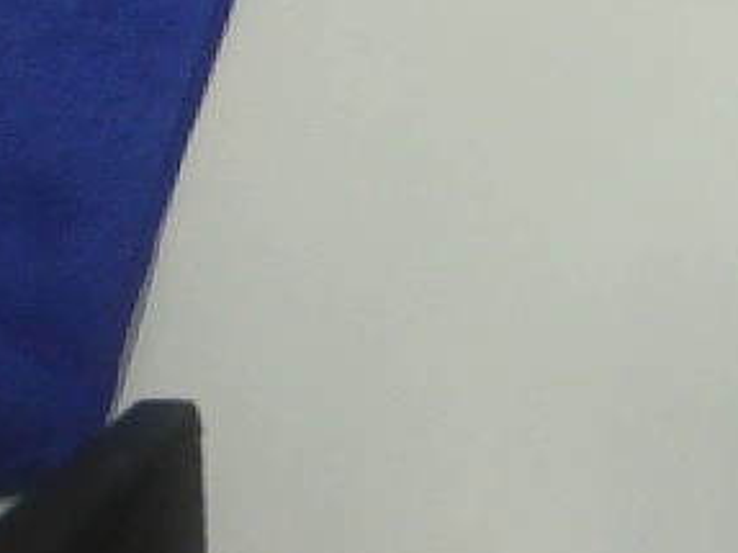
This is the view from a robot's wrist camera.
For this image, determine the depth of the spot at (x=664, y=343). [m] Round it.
0.34
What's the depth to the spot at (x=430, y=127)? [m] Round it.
0.38
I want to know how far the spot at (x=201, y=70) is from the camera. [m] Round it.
0.40
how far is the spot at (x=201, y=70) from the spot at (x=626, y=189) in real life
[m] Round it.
0.14
